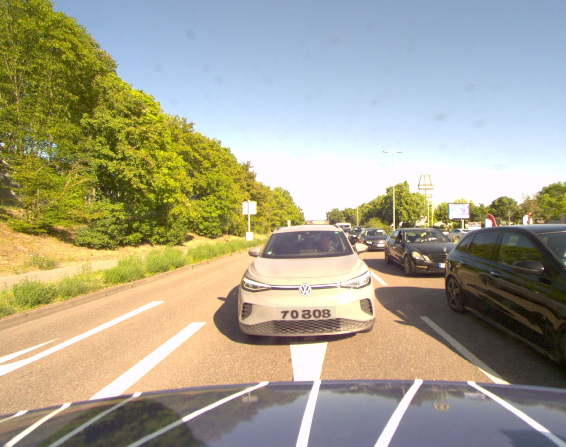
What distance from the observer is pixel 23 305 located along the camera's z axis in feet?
20.8

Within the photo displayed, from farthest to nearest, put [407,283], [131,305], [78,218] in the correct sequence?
[78,218]
[407,283]
[131,305]

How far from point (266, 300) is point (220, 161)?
30578 mm

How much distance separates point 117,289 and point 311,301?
7.16 m

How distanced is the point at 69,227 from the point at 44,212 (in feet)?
4.79

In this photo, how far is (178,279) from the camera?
11325mm

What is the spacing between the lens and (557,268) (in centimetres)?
378

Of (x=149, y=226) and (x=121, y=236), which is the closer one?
(x=121, y=236)

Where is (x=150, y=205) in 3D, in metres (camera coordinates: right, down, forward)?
(-7.52, -1.02, 18.57)

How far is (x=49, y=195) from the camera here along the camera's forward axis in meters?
15.9

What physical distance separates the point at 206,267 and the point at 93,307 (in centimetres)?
688

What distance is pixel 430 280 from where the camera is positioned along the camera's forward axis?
854 centimetres

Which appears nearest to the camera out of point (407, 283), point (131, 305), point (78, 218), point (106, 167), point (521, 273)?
point (521, 273)

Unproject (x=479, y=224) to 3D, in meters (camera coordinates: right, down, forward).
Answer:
(41.43, 0.09, 58.21)

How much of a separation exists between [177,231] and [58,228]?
631 cm

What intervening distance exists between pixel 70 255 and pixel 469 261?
15.5m

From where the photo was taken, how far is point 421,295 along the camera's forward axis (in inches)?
267

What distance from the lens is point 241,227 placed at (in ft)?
132

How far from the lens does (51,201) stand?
57.9 feet

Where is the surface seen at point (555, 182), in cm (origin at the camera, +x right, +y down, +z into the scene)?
(6073, -918, 5982)

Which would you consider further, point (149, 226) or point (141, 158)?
point (149, 226)

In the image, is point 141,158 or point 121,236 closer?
point 141,158

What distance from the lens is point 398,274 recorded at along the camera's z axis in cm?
987
